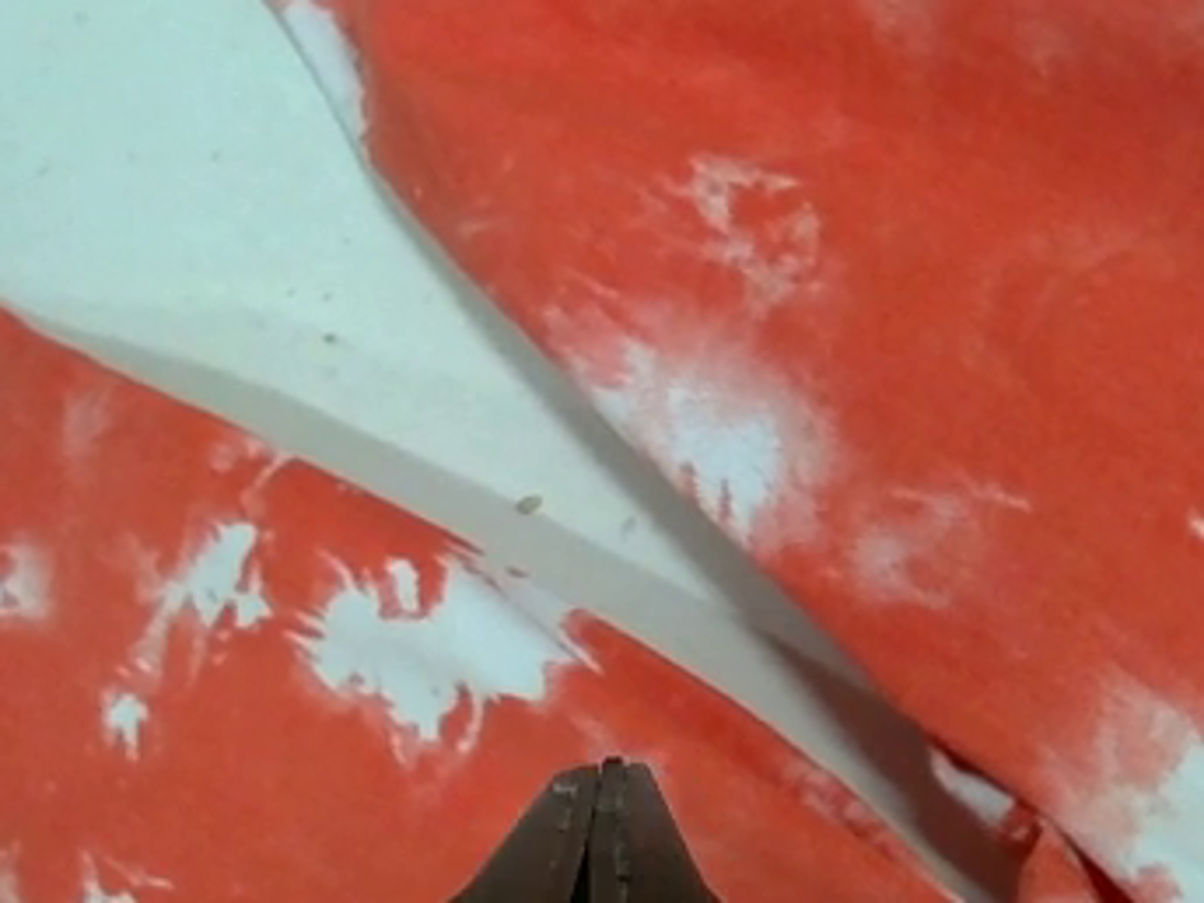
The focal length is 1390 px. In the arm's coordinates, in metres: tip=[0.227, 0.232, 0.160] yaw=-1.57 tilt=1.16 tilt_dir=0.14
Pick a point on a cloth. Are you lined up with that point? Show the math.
Cloth: pixel (1177, 260)
Where the gripper would land if lowered straight down: (784, 866)
Error right in the image ≈ 0.074 m
Error up in the image ≈ 0.114 m
Image right, in the arm's axes = (cos(yaw), sin(yaw)) = (cos(-1.57), sin(-1.57)) = (0.001, -1.000)
Image up, in the arm's axes = (-sin(yaw), cos(yaw)) = (1.000, 0.001)
Move = error right × image right + error up × image up = 0.074 × (0.001, -1.000) + 0.114 × (1.000, 0.001) = (0.114, -0.074) m
Target = tip + move = (0.227, 0.232) + (0.114, -0.074) = (0.341, 0.158) m
Length of the move = √(0.114² + (-0.074)²) = 0.136 m
Lined up (within 0.02 m)? 0.136 ≥ 0.02, so no
